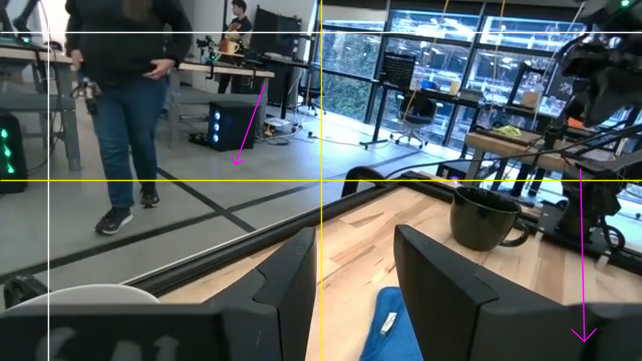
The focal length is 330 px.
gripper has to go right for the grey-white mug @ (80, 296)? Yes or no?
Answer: No.
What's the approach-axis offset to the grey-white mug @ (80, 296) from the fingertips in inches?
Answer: 3.2
